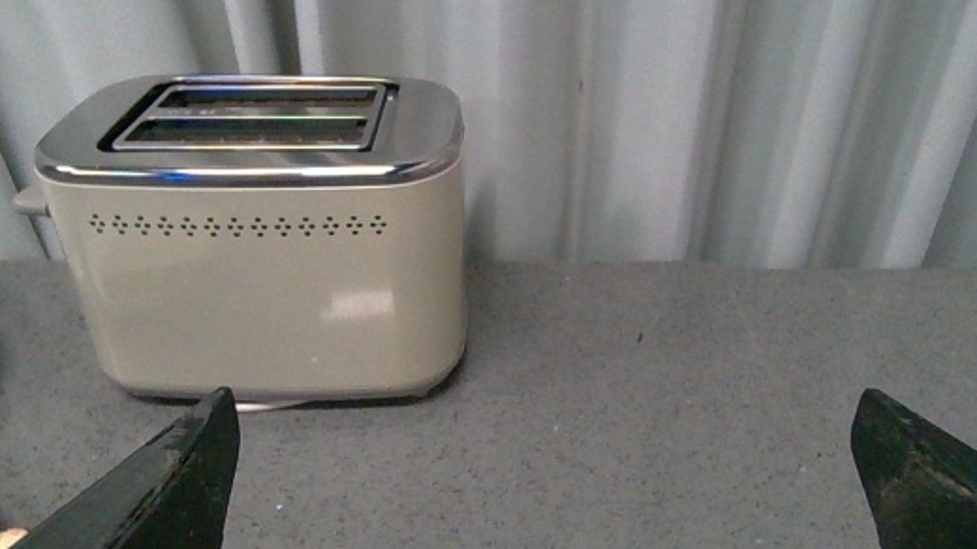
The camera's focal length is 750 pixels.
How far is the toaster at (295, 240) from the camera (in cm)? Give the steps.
Physical size ≈ 23.8 cm
Edge pixels: (61, 240), (463, 240)
Size in the image = 463 - 61 = 402 px
Distance = focal length × physical size / size in the image = 750 × 23.8 / 402 = 44.4 cm
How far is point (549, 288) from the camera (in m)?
0.63
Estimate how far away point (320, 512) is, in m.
0.43
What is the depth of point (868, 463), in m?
0.10
